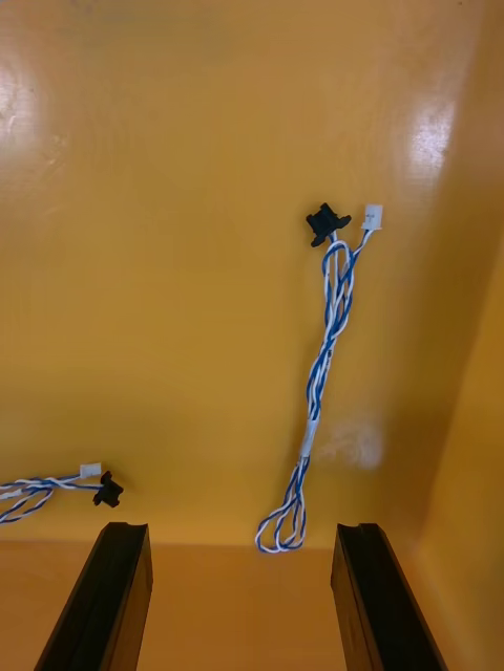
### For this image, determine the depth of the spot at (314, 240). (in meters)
0.142 meters

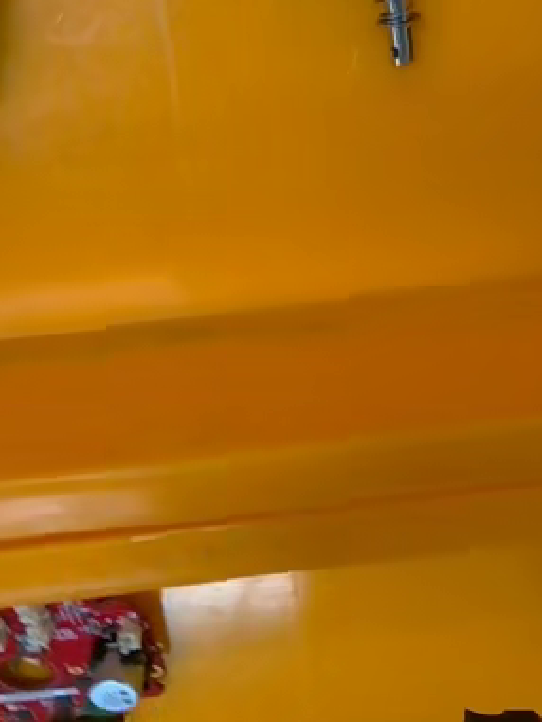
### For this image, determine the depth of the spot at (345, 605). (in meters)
0.244 meters

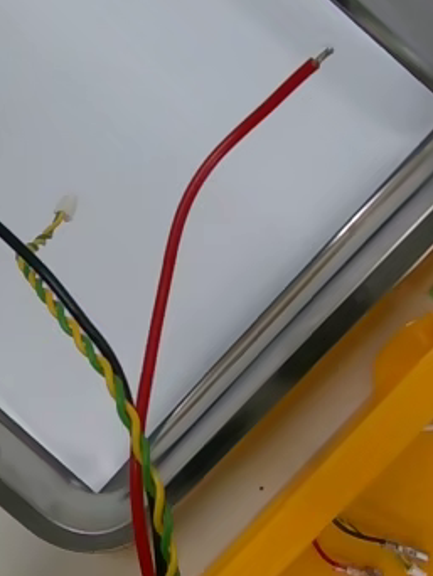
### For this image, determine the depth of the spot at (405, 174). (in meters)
0.263 meters

